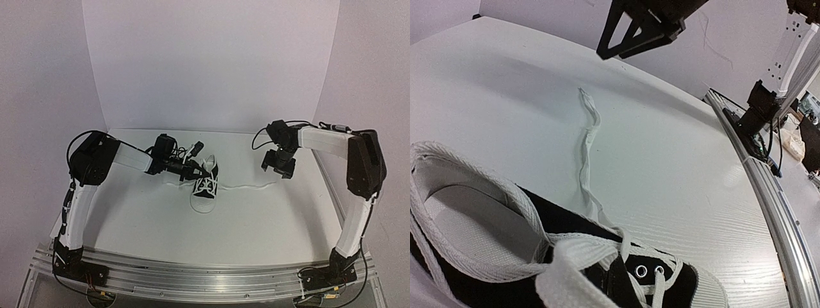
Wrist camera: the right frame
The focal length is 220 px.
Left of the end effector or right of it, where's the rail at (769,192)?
right
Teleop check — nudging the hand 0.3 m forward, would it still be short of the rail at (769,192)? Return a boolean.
false
